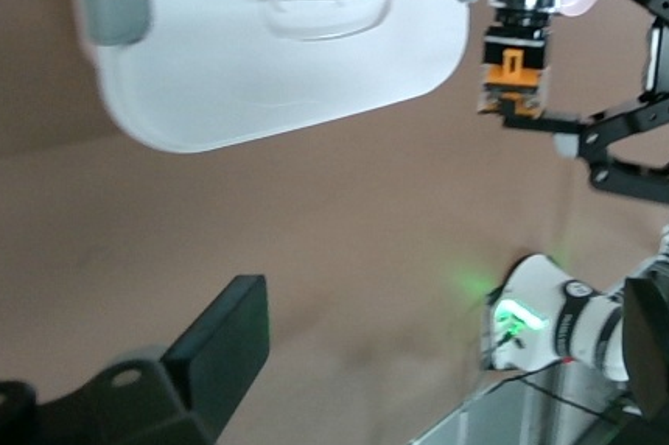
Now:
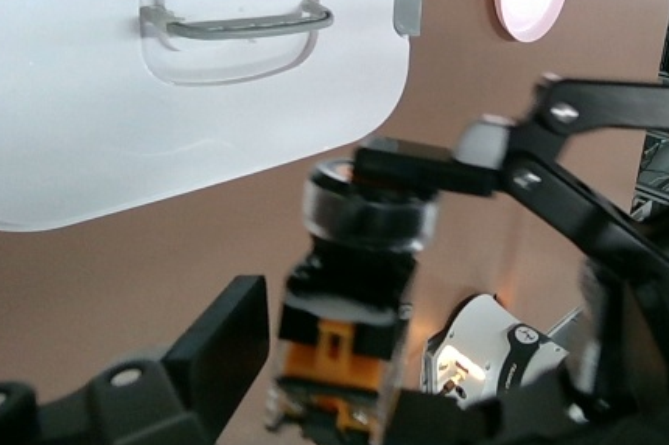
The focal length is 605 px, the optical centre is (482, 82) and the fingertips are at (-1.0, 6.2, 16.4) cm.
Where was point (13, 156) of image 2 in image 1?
[172, 89]
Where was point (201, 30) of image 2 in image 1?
out of view
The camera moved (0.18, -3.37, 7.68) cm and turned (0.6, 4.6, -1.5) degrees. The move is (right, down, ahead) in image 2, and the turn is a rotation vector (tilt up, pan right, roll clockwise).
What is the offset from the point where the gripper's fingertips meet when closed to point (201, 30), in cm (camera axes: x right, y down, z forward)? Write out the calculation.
Same point in image 1: out of view, so can't triangulate
Estimated depth ~ 33.3 cm
Right of the camera = (x - centre x) * depth / focal length = (201 - 482) * 33.3 / 605 = -15.5 cm
Down from the camera = (y - centre y) * depth / focal length = (30 - 82) * 33.3 / 605 = -2.9 cm
From the fingertips = (right, down, depth) - fingertips = (-15.5, -2.9, 33.3) - (-1.0, 6.2, 16.4) = (-14.5, -9.1, 16.9) cm
Between the fingers? no
